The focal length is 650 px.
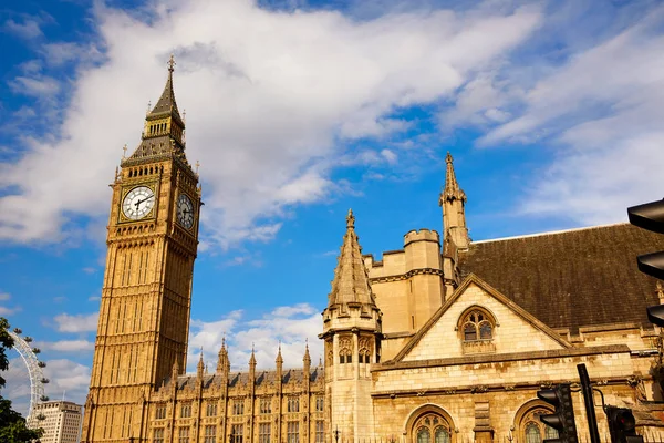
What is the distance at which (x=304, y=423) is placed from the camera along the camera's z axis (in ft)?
233

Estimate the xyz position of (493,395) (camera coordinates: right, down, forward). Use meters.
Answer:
(5.21, 5.64, 20.98)

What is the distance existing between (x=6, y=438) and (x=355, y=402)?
15.9 metres

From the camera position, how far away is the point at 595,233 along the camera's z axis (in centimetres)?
3266

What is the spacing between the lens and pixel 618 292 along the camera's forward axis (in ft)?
91.0

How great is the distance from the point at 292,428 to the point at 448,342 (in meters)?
52.7

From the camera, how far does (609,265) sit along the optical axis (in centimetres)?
2978

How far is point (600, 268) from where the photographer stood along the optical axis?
29828 mm

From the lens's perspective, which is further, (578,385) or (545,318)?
(545,318)

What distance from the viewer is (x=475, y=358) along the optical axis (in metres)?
21.5

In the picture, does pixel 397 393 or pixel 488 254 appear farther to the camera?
pixel 488 254

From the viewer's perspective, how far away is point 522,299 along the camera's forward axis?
29844mm

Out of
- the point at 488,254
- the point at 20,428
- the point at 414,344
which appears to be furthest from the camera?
the point at 488,254

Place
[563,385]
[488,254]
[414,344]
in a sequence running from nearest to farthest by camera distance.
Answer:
[563,385], [414,344], [488,254]

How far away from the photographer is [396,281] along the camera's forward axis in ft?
108

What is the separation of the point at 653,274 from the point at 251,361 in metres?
72.1

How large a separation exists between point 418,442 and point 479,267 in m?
14.1

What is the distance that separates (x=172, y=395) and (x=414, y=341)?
6048 cm

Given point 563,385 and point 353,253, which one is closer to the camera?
point 563,385

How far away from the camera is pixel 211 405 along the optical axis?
75.2 meters

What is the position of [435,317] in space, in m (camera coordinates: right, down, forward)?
(3.72, 3.45, 23.34)

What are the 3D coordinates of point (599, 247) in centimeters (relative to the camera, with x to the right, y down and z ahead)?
(1292, 126, 3134)

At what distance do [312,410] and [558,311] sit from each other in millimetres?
47850
